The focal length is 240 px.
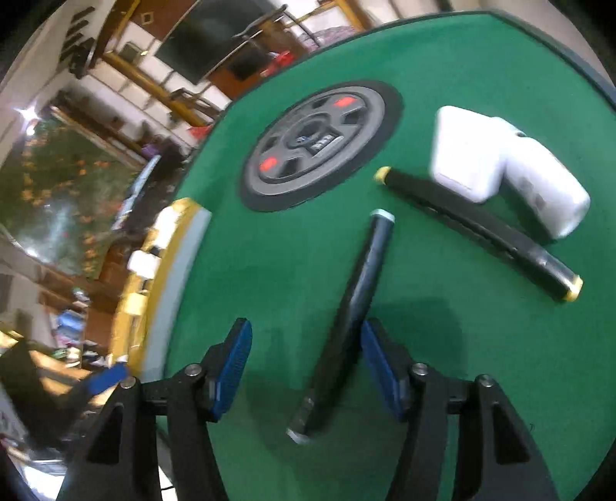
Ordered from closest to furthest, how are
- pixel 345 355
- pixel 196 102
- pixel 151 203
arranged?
pixel 345 355
pixel 196 102
pixel 151 203

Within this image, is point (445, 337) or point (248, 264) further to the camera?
point (248, 264)

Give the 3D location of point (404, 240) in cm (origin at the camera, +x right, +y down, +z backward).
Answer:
(6.1, -1.3, -14.0)

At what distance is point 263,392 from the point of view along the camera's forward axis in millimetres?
152

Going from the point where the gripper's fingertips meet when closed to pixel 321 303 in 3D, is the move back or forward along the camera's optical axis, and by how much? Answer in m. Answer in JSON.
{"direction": "forward", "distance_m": 0.027}

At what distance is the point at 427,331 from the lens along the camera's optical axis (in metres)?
0.11

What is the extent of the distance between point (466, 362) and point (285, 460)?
0.13m

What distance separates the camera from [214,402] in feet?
0.21

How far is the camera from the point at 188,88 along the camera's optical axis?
78.22 inches

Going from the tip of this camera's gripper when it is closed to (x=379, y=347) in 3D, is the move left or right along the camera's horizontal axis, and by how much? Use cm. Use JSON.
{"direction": "right", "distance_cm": 2.9}

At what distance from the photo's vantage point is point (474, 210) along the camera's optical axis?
10.3cm

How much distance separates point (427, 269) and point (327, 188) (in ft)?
0.37

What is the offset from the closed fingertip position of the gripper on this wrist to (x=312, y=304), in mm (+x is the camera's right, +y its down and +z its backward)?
(3, -6, -32)

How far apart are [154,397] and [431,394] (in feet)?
0.31

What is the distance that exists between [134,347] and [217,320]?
12.6cm

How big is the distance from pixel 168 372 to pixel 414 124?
0.38m

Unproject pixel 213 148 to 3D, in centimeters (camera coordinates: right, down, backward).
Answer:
(-21.9, -26.1, -48.5)

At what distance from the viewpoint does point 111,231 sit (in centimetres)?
234.6

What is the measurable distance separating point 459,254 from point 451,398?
0.273ft

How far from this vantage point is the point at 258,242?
0.734 ft

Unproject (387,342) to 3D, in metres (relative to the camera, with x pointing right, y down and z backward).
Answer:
(0.034, 0.035, -0.093)

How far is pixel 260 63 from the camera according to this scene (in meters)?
1.71

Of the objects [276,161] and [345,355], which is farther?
[276,161]

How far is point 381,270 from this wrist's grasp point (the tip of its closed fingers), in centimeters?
5.6

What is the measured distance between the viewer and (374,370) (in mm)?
91

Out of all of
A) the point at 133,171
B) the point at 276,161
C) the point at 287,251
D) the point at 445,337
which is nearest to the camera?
the point at 445,337
